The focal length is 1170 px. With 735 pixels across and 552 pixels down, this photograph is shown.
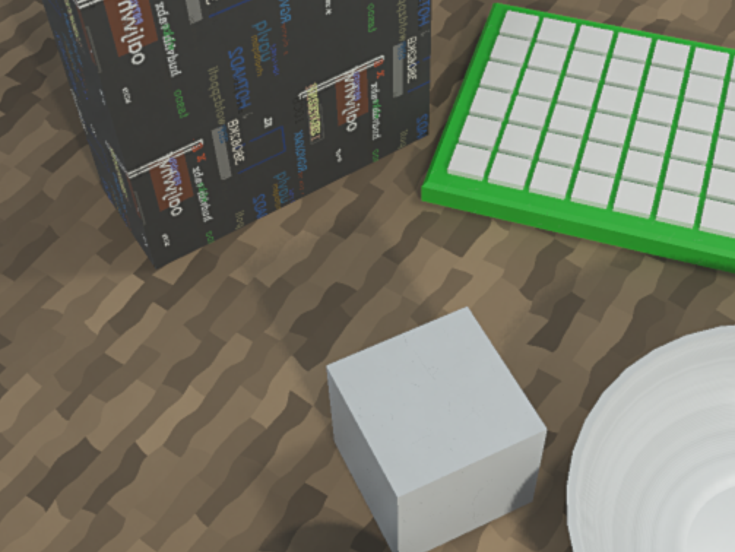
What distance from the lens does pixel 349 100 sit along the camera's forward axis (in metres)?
0.516

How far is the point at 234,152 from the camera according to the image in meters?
0.498

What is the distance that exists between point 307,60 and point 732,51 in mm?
226

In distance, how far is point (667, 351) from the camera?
44.2 centimetres

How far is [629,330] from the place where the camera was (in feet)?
1.636

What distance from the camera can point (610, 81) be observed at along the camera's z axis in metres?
0.563

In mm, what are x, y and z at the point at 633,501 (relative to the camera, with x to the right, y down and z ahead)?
(100, 85, 440)

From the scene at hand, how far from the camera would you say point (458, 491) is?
16.26 inches

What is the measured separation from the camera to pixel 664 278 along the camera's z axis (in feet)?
1.688

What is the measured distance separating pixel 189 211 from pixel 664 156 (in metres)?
0.217

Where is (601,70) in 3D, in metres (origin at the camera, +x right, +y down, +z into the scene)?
(0.113, -0.099, 0.567)

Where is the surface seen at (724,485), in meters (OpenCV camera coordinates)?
(0.137, 0.081, 0.451)

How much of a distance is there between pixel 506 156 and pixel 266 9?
142 mm

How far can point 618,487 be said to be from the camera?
438mm

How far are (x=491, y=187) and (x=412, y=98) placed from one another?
5.6cm

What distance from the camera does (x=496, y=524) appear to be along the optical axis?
449mm

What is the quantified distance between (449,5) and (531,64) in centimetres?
7.6
